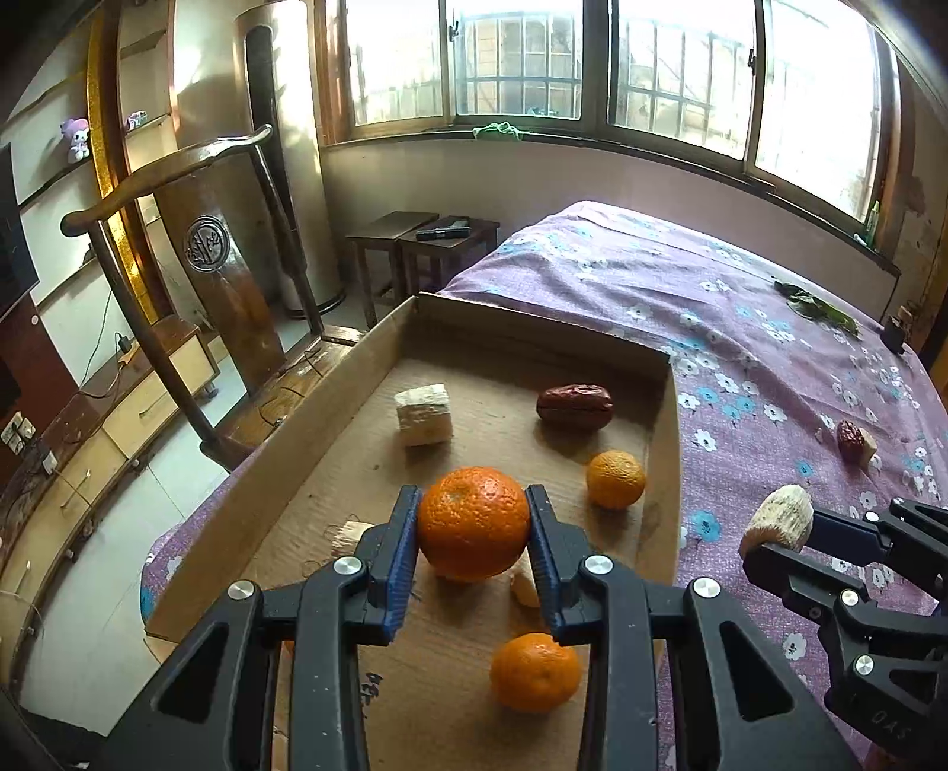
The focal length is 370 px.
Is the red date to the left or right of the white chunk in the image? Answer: right
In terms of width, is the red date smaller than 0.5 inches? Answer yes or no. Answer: no
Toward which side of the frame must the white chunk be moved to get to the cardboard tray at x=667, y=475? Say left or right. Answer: right
